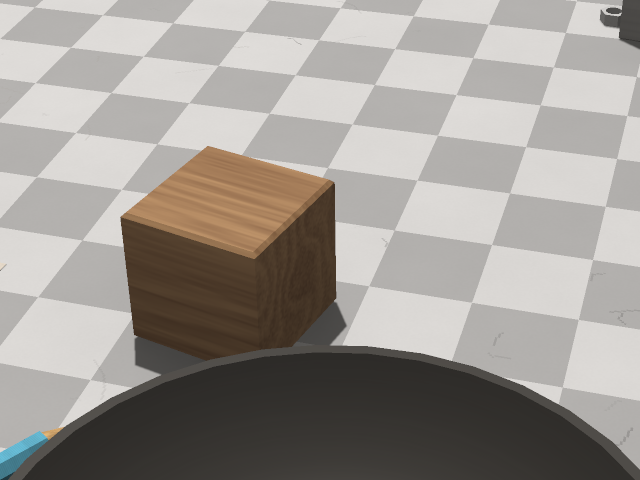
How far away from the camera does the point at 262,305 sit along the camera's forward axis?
38.2cm

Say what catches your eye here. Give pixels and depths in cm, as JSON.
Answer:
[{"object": "cube", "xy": [230, 256], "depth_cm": 37.5}]

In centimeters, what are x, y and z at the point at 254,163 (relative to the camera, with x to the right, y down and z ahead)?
(-1.9, -2.2, 41.0)

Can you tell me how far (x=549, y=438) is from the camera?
0.332 metres

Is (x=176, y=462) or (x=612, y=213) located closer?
(x=176, y=462)

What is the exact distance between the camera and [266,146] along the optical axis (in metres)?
0.505

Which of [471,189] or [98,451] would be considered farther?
[471,189]

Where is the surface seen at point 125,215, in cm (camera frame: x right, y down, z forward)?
(-5.4, -0.7, 38.9)

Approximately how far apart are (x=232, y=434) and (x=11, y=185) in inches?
6.91

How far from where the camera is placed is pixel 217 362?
0.349m

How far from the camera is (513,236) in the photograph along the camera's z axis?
1.490 feet

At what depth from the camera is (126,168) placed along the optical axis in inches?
19.46

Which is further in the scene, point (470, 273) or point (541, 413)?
point (470, 273)

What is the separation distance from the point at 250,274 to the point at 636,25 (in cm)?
26.0

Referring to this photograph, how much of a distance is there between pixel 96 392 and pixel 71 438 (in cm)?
6.5

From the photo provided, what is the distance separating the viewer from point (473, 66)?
555 millimetres

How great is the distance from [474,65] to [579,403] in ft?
0.675

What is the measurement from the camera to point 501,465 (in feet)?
1.109
